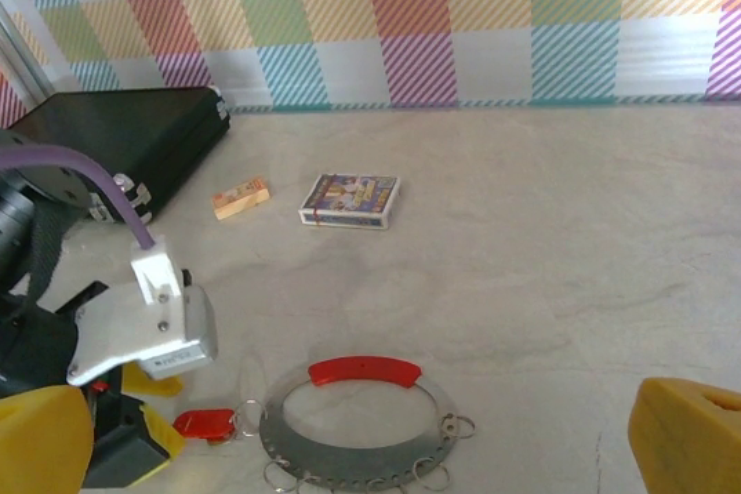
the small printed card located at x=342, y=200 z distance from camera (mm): 520
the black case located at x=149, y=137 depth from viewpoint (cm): 60.7
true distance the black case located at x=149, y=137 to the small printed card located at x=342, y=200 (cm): 24.5
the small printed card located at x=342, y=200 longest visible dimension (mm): 87
